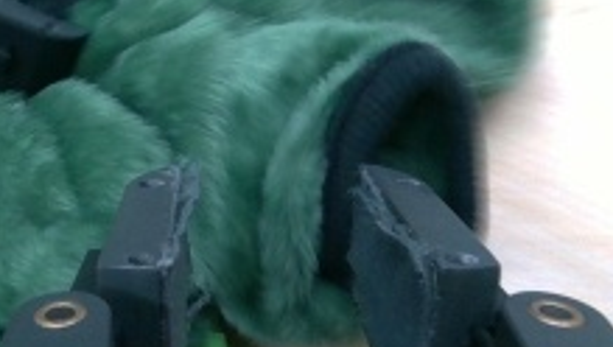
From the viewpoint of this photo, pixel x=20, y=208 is 13 centimetres away.
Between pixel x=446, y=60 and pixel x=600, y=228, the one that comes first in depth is pixel x=446, y=60.
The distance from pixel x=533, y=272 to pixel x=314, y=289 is 6 centimetres.
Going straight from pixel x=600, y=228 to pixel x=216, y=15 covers 10 centimetres.
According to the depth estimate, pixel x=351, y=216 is 11 centimetres from the camera.
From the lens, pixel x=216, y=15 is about 16 centimetres away.
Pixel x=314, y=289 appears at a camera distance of 11 centimetres.
